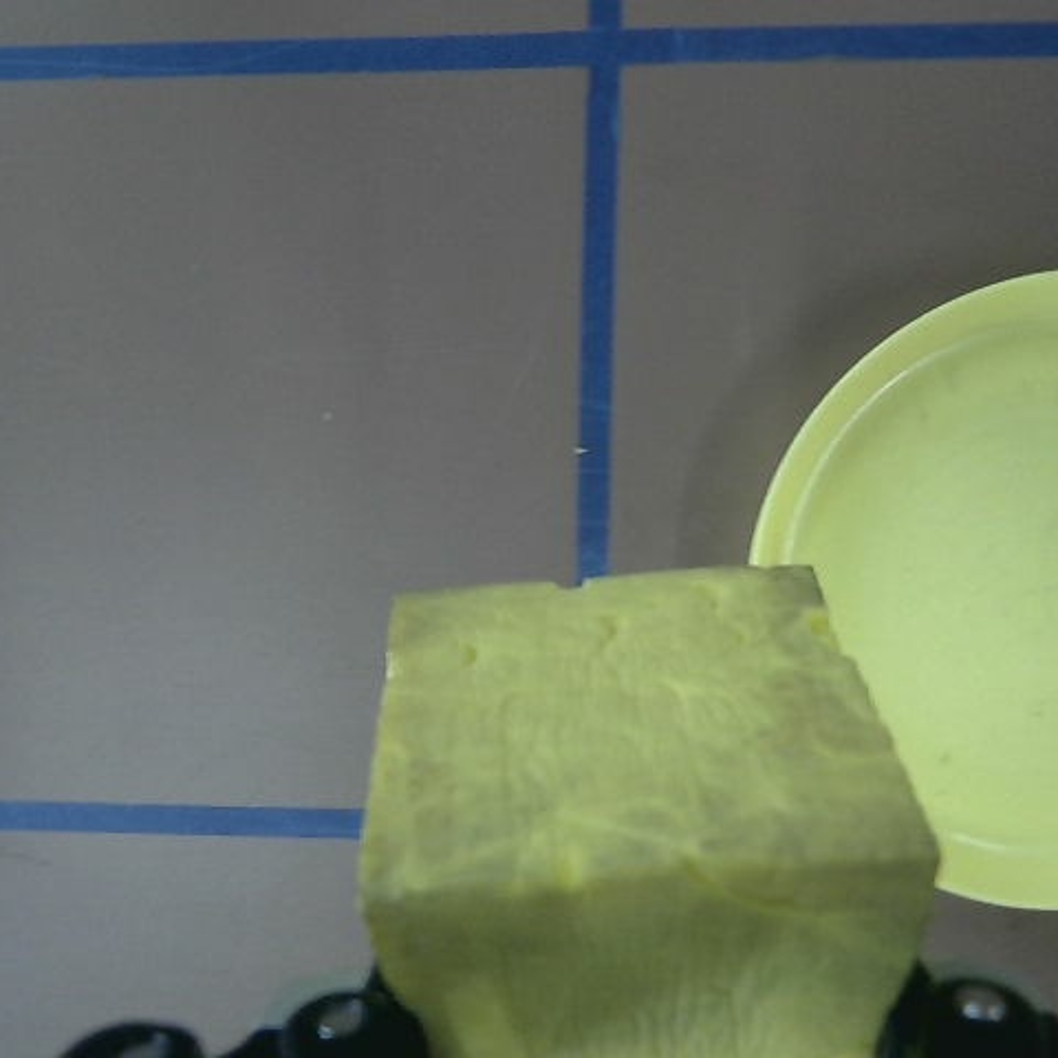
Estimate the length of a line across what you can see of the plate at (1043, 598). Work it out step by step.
Physical size ≈ 18.2 cm
Opposite edges: (1000, 283), (1000, 904)
Size in the image = 904 - 283 = 621 px
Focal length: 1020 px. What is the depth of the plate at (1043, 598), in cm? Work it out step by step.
Depth = focal length * physical size / size in the image = 1020 * 18.2 / 621 = 29.9 cm
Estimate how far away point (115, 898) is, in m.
0.339
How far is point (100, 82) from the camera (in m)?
0.310
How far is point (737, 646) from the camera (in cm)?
13.4
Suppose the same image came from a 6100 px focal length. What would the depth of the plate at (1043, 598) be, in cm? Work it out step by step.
Depth = focal length * physical size / size in the image = 6100 * 18.2 / 621 = 178.8 cm
